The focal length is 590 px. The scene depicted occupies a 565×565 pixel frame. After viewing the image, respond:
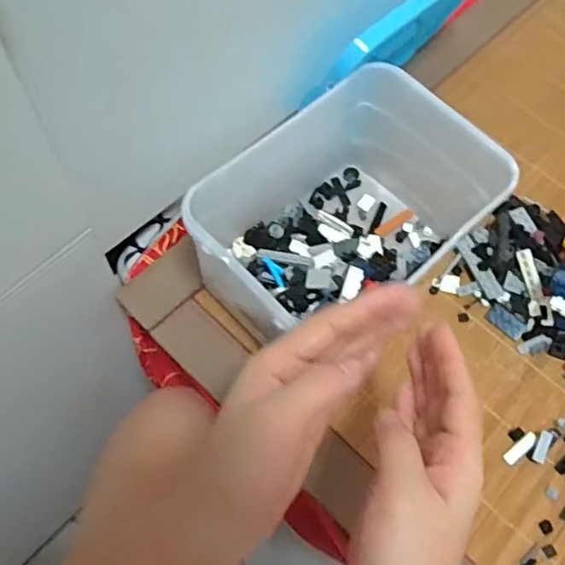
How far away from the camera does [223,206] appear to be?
0.446 m

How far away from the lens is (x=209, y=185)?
0.411 metres

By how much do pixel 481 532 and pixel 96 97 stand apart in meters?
0.414

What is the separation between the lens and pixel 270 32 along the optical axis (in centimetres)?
57.0

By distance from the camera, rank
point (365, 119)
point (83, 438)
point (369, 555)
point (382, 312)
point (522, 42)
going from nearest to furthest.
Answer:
1. point (369, 555)
2. point (382, 312)
3. point (365, 119)
4. point (83, 438)
5. point (522, 42)

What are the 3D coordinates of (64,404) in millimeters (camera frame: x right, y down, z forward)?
(-197, 110, 530)

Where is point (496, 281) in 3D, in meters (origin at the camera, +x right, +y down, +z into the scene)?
(0.183, -0.001, 0.502)

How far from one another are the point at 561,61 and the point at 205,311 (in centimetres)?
47.9

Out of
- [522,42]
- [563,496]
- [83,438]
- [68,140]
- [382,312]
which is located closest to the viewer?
[382,312]

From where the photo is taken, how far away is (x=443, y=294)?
1.670ft

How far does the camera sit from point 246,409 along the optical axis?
0.275 meters

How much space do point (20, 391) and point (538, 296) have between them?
435 mm

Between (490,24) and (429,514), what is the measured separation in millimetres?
579

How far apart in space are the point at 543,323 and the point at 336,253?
183mm

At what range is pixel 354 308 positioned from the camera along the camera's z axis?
0.296m

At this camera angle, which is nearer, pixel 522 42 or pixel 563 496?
pixel 563 496

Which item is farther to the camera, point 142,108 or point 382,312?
point 142,108

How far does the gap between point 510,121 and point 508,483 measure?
1.193 feet

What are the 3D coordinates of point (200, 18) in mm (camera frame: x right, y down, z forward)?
(-70, -225, 501)

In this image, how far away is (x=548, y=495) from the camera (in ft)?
1.424

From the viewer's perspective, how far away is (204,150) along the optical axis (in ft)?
1.735

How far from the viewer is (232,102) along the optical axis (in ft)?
1.787

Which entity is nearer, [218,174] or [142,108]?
[218,174]
